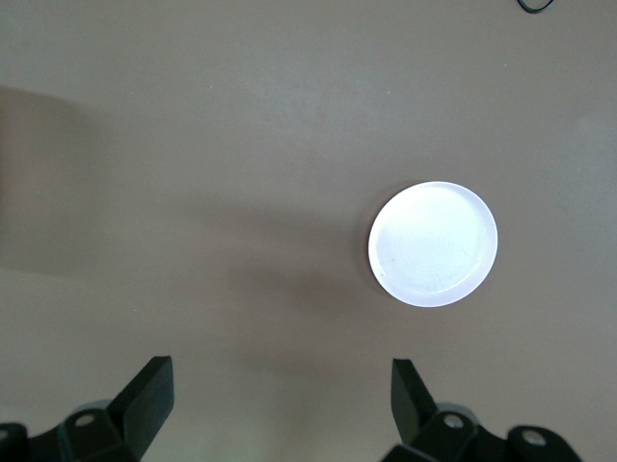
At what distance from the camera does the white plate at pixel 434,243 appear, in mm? 547
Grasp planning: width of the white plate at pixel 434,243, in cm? 19
